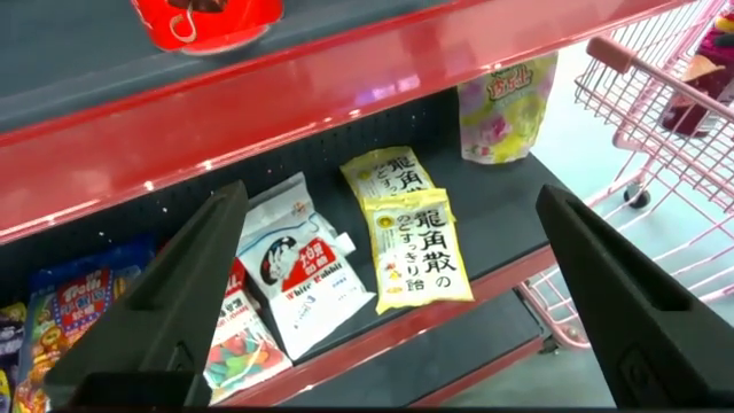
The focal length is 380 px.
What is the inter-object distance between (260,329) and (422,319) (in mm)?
220

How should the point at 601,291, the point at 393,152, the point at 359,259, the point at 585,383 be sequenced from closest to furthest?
the point at 601,291, the point at 359,259, the point at 393,152, the point at 585,383

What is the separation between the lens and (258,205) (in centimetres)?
56.6

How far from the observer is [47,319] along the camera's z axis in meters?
0.509

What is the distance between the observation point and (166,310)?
0.262 ft

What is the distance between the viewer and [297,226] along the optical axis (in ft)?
1.815

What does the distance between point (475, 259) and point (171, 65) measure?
488mm

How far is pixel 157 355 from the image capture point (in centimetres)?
7.3

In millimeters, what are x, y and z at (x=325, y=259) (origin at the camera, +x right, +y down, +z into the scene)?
(-60, 62, 531)

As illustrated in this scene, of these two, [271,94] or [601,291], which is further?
[271,94]

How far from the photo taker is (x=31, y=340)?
497 millimetres

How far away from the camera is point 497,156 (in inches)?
25.63

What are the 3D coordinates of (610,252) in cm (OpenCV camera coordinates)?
(5.9, 0.9, 9.3)

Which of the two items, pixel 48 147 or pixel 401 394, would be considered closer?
pixel 48 147

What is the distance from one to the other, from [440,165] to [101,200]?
1.866 ft

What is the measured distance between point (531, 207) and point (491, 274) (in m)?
0.145

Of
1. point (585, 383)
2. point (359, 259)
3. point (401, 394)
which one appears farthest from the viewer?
point (585, 383)

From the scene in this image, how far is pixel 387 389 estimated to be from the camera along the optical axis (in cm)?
83.2

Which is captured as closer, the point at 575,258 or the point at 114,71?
the point at 575,258

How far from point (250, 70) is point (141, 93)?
0.046 m

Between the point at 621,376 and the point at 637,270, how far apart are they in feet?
0.079

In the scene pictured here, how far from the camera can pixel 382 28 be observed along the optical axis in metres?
0.178

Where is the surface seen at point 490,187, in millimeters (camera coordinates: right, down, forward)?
(207, -48, 641)
